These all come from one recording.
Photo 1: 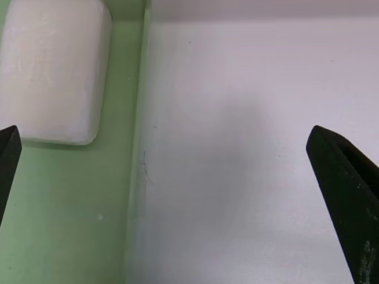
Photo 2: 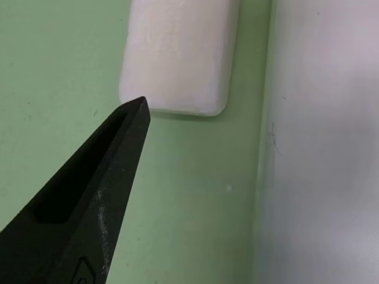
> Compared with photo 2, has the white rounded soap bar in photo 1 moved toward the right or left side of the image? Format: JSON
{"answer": "left"}
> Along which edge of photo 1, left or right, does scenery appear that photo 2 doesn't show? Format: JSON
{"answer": "right"}
